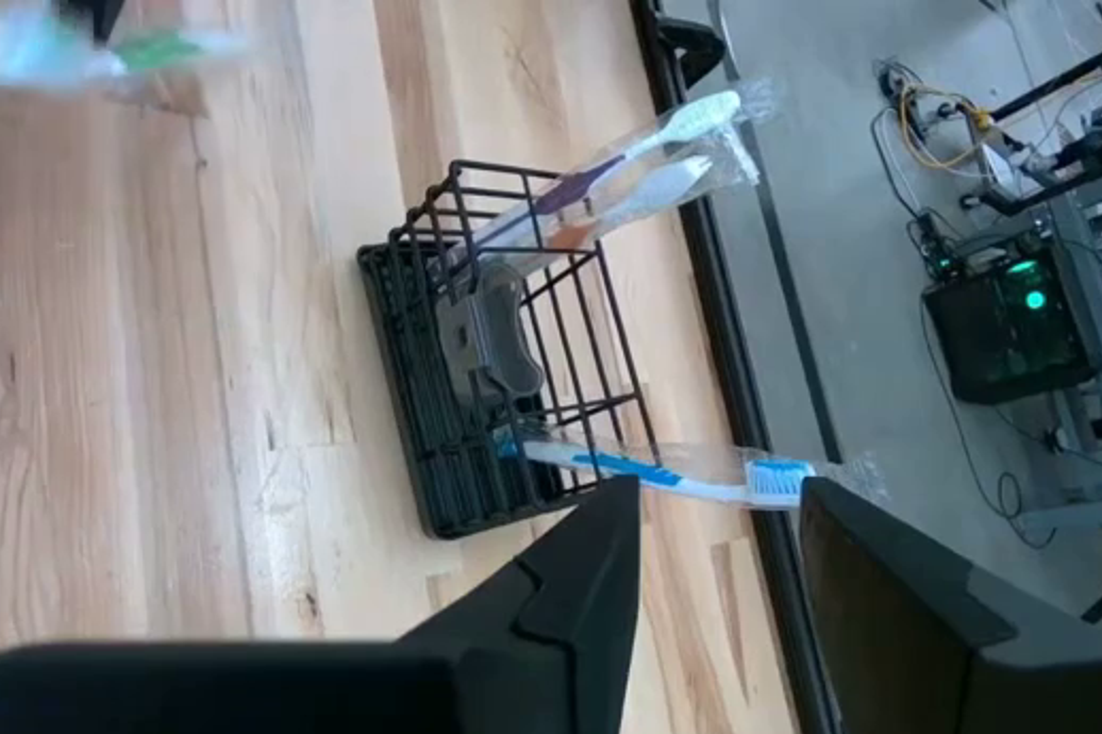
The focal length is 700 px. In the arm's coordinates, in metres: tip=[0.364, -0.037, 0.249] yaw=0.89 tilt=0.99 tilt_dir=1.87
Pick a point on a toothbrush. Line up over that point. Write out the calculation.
Toothbrush: pixel (771, 490)
Going straight down, the gripper lands at: (280, 616)
Error right in the image ≈ 0.121 m
Error up in the image ≈ 0.043 m
Image right, in the arm's axes = (cos(yaw), sin(yaw)) = (cos(0.89), sin(0.89)) = (0.629, 0.777)
Image up, in the arm's axes = (-sin(yaw), cos(yaw)) = (-0.777, 0.629)
Move = error right · image right + error up · image up = 0.121 · (0.629, 0.777) + 0.043 · (-0.777, 0.629) = (0.043, 0.121) m
Target = tip + move = (0.364, -0.037) + (0.043, 0.121) = (0.407, 0.084) m
Distance to move = √(0.043² + 0.121²) = 0.128 m
Already lined up (within 0.02 m)? 0.128 ≥ 0.02, so no
